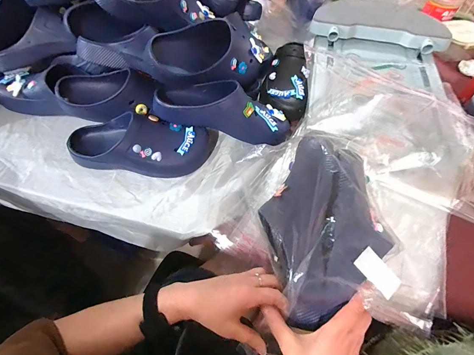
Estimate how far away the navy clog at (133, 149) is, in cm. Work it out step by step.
Opposite edges: (71, 134), (211, 153)
Real size ≈ 29.3 cm
Size in pixels = √((211 − 71)² + (153 − 134)²) = 141 px
Focal length ≈ 270 px
Distance from the camera = focal length × real size / size in pixels = 270 × 29.3 / 141 = 56.1 cm
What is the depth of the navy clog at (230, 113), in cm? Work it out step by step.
Opposite edges: (155, 91), (291, 127)
Real size ≈ 29.4 cm
Size in pixels = √((291 − 155)² + (127 − 91)²) = 141 px
Distance from the camera = focal length × real size / size in pixels = 270 × 29.4 / 141 = 56.3 cm
